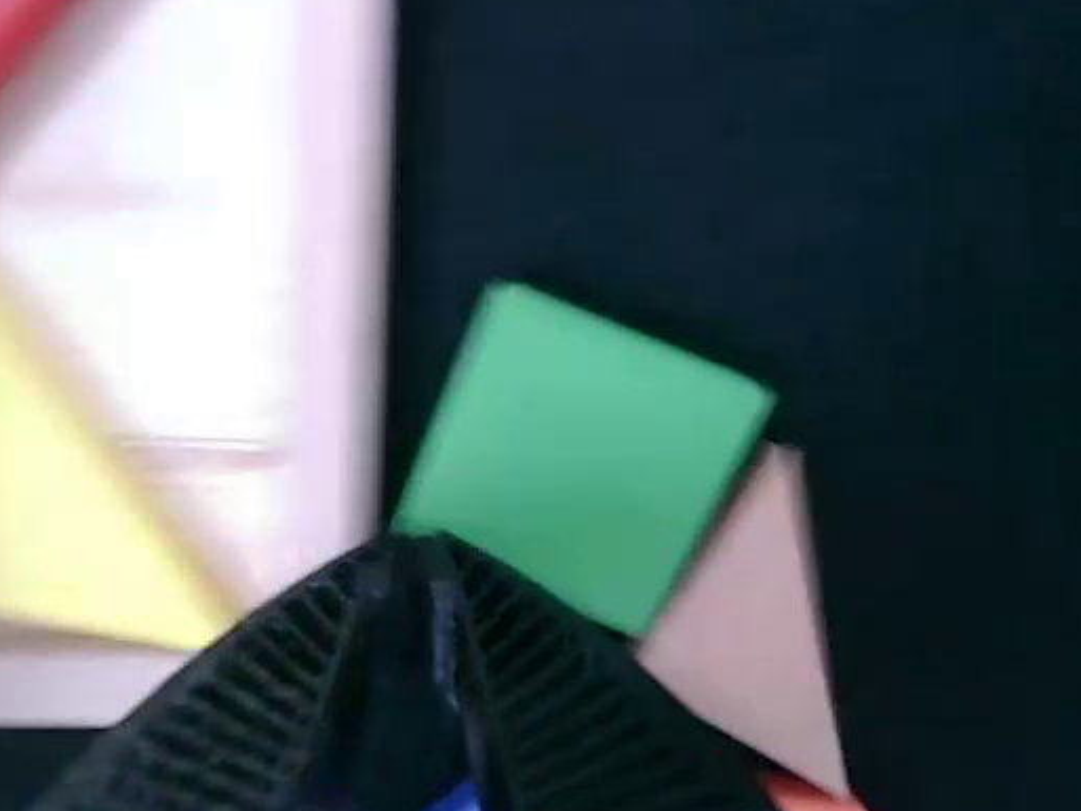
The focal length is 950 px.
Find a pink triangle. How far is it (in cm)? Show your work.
Position in the image: (755, 624)
Endpoints: (640, 646), (819, 619)
Size in the image = √((819 - 640)² + (646 - 619)²) = 181 px
Actual size ≈ 2.3 cm
Depth = focal length × actual size / size in the image = 950 × 2.3 / 181 = 12.1 cm
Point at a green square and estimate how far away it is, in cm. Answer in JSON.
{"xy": [586, 453], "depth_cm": 11.7}
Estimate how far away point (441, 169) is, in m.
0.118
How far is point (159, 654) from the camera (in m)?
0.132
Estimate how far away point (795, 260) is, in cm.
12.0
